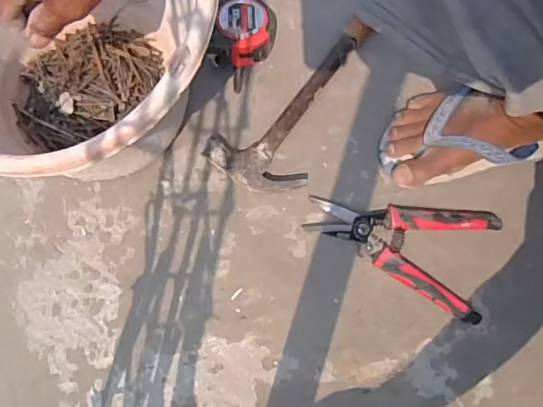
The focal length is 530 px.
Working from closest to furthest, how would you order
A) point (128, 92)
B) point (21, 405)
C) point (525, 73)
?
point (525, 73), point (21, 405), point (128, 92)

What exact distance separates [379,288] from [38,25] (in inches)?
16.33

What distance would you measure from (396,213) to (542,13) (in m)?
0.294

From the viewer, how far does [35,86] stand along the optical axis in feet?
1.949

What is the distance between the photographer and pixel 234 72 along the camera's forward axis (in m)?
0.638

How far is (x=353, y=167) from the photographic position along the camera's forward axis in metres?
0.614

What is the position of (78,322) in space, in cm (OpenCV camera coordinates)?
(-20.6, 12.6, 55.5)

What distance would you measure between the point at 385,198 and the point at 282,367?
0.220 m

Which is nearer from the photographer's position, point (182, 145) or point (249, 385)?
point (249, 385)

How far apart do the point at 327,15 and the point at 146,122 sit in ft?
1.167

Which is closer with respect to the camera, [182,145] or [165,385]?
[165,385]

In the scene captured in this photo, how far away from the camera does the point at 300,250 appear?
587mm

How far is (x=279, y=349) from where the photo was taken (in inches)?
21.98

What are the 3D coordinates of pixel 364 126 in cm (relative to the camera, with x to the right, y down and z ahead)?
(10.8, -9.0, 62.7)

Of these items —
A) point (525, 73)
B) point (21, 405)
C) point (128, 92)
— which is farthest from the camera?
point (128, 92)

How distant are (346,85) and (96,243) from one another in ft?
1.138

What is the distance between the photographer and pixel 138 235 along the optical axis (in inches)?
22.93

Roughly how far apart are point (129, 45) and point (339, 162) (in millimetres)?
278

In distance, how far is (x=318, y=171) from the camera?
0.612 m

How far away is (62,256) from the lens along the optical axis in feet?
1.880

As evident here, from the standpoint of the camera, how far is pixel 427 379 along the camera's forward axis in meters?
0.566

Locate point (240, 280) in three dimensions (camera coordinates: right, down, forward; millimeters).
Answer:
(-35, 84, 576)
